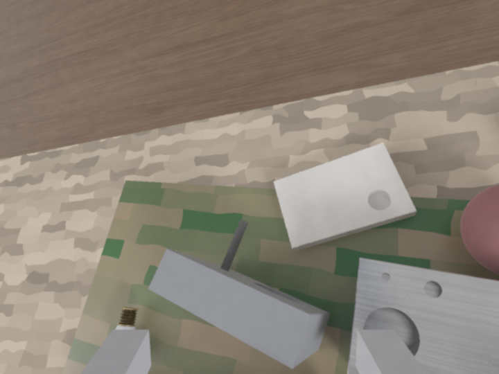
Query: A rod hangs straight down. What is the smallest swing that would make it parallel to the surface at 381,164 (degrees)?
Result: 90
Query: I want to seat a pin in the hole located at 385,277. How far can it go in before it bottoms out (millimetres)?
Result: 3
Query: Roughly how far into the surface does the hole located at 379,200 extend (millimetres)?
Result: 5
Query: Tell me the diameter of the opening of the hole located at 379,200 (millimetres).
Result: 16
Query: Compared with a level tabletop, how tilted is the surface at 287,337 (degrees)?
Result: 0
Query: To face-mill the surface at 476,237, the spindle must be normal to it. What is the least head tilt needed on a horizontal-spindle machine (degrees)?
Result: 24
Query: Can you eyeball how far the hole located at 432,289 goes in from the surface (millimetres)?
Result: 7
